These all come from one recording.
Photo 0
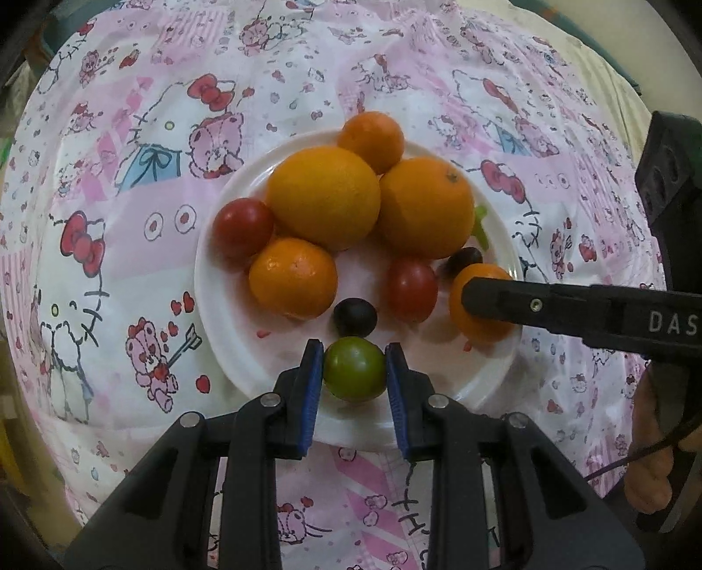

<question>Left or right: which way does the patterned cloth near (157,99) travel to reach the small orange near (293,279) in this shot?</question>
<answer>right</answer>
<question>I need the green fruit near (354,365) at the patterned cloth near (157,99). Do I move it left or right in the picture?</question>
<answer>left</answer>
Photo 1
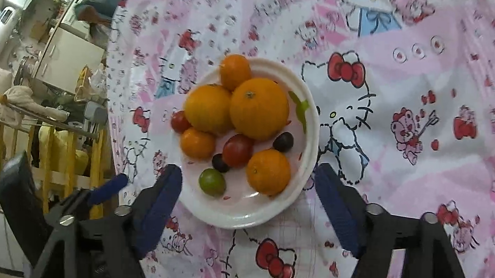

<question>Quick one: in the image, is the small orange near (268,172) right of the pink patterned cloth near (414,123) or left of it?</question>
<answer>left</answer>
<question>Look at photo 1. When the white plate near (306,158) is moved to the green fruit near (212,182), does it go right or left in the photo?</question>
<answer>left</answer>
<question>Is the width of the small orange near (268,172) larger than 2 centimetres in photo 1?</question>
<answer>yep</answer>
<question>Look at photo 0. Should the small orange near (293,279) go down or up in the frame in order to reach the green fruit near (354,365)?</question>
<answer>down</answer>
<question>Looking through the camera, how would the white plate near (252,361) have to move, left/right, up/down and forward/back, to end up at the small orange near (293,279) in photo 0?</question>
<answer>right: 2.1 centimetres; up: 3.8 centimetres; back: 0.1 centimetres</answer>
